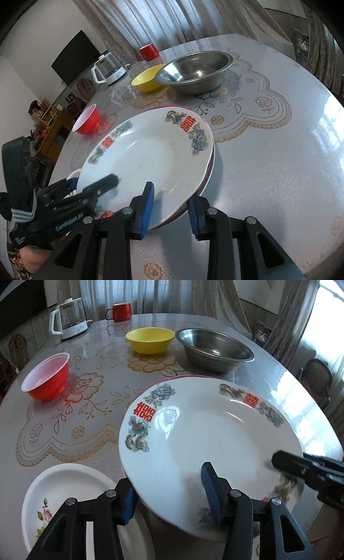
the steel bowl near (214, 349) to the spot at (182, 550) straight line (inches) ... 16
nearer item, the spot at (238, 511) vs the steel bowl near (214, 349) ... spot at (238, 511)
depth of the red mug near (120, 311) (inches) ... 18
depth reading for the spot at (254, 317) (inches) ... 68
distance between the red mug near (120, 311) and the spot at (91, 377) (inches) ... 17
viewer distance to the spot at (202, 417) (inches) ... 7
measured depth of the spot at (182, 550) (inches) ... 4
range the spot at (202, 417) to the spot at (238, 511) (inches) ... 5
